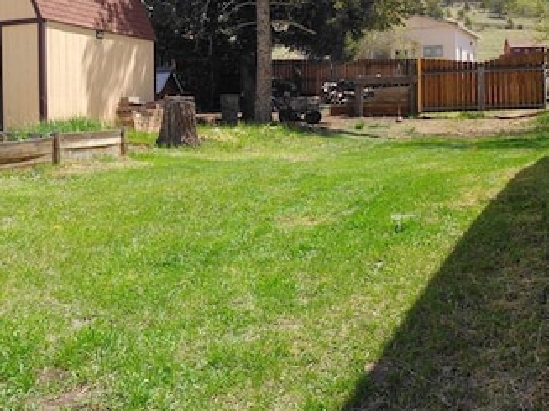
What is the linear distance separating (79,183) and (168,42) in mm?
11552

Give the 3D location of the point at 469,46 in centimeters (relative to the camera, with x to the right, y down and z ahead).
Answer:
(1418, -1163, 4865)

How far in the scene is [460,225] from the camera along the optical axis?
4.55 meters

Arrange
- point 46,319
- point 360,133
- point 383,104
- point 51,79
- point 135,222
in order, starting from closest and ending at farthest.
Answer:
point 46,319, point 135,222, point 51,79, point 360,133, point 383,104

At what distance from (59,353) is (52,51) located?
35.7 ft

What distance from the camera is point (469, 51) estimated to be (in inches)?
1931

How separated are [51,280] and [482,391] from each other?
8.68 ft

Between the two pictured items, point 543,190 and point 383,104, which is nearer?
point 543,190

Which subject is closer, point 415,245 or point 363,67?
point 415,245

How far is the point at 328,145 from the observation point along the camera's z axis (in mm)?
13467

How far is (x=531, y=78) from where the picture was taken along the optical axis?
762 inches

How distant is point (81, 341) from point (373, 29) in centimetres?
1498

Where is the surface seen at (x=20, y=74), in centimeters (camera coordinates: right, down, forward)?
(-494, -255, 1297)

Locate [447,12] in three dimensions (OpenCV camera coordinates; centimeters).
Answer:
(1853, -2069, 7119)

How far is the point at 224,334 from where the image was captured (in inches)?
132

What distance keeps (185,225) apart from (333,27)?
39.7 ft

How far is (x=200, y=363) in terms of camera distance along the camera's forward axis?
3.09 meters

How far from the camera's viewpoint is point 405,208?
531 cm

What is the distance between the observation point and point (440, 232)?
4481 mm

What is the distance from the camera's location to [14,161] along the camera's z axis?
8.15m

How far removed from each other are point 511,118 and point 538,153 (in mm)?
10098

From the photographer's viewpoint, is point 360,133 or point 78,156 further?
point 360,133

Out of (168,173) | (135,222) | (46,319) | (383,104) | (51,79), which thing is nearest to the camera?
(46,319)
